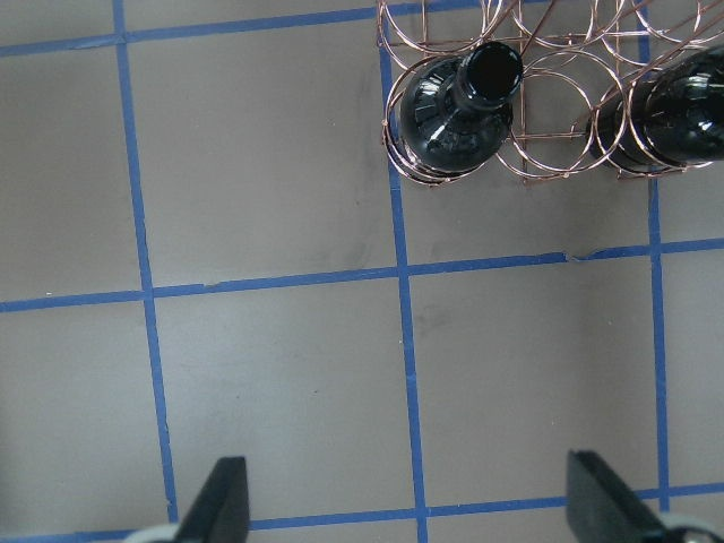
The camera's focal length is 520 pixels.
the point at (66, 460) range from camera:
20.2 inches
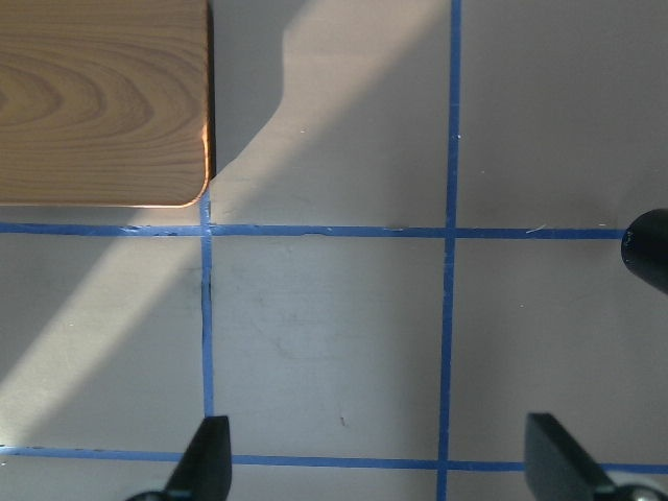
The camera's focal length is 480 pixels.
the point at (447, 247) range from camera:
18.6 inches
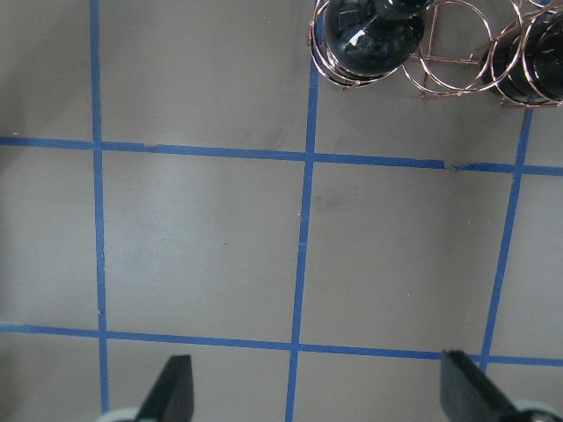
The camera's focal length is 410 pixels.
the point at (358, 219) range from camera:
18.8 inches
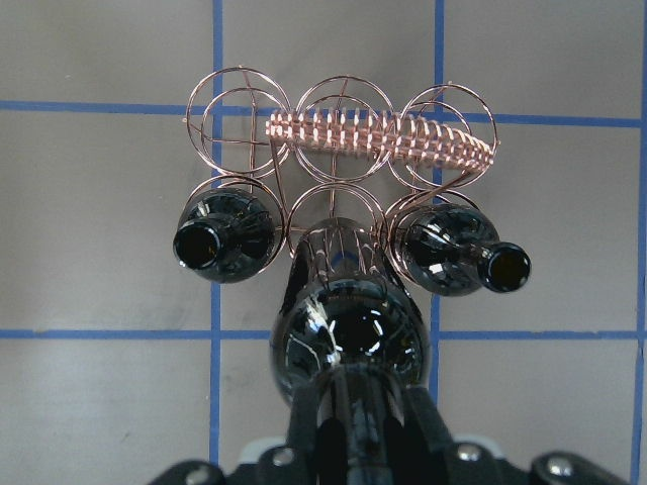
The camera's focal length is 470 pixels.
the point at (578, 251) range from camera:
20.3 inches
